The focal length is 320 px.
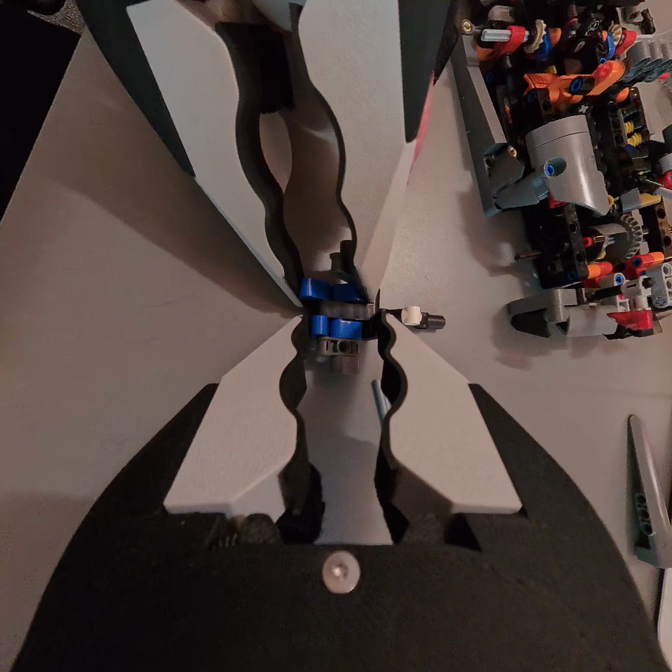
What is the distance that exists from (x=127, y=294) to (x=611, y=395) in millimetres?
274

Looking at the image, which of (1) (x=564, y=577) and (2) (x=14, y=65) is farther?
(2) (x=14, y=65)

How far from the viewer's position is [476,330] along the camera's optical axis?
0.589ft

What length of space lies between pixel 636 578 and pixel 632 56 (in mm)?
284

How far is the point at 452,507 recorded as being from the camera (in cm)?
6.1

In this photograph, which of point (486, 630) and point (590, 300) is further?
point (590, 300)

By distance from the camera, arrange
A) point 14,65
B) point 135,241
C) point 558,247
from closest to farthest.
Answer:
1. point 135,241
2. point 558,247
3. point 14,65

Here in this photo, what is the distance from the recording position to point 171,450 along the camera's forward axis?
73 mm

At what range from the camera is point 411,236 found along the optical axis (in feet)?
0.576

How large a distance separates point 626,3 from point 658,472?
0.890 ft

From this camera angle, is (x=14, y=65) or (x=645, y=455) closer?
(x=645, y=455)

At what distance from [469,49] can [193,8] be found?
15.9 cm

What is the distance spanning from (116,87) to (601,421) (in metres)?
0.309

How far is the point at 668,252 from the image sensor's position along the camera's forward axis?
182mm

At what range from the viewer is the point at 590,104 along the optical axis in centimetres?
16.5

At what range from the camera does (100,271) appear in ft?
0.458

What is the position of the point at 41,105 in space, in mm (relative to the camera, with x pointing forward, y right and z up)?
(243, -209, 163)

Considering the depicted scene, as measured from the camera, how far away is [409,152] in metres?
0.098

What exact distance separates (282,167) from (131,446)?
137 millimetres

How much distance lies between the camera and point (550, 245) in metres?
0.174

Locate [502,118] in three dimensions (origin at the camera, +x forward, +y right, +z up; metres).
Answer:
(0.184, 0.094, 0.121)

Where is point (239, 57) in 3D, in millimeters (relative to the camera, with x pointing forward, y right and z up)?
(93, -26, 76)

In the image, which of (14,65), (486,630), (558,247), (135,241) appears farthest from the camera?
(14,65)
